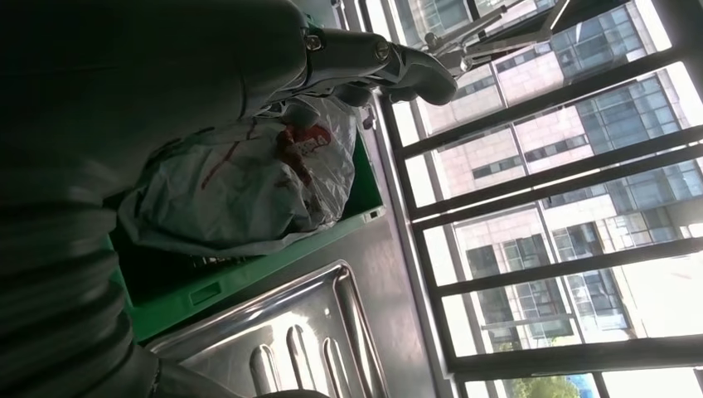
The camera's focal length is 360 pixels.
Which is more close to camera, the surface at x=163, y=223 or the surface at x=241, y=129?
The surface at x=163, y=223

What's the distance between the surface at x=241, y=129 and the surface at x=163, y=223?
10.7 cm

